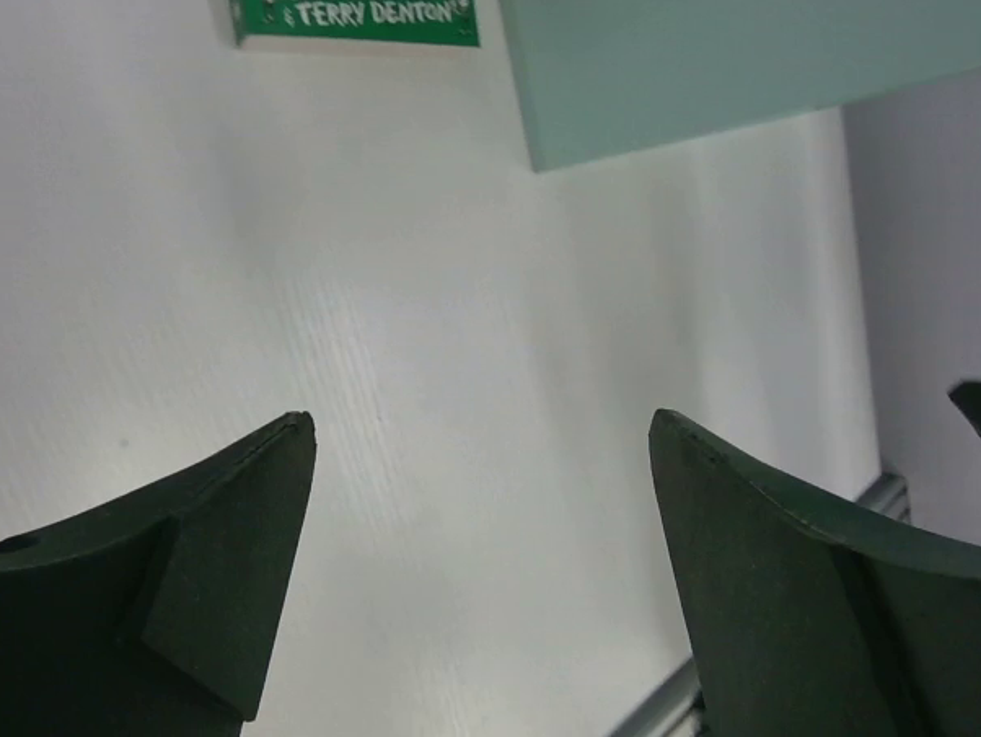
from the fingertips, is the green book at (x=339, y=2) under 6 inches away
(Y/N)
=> N
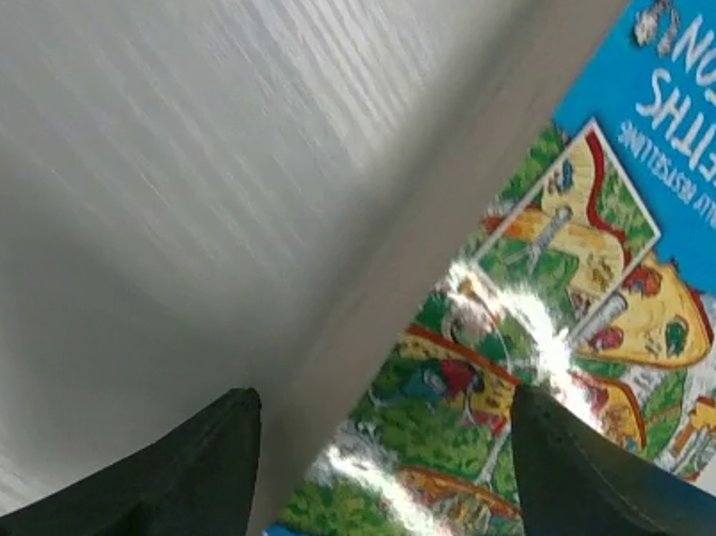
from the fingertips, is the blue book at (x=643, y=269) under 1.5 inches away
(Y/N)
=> N
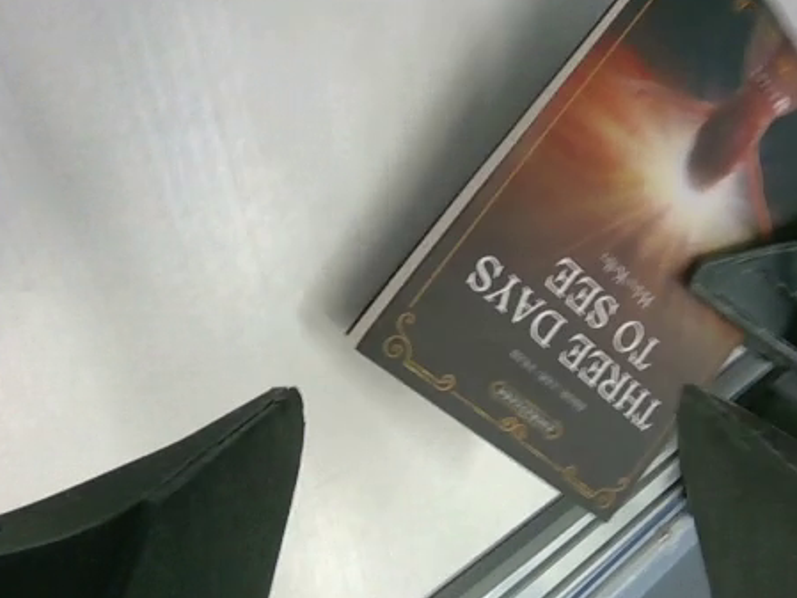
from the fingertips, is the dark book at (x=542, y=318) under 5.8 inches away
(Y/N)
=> Y
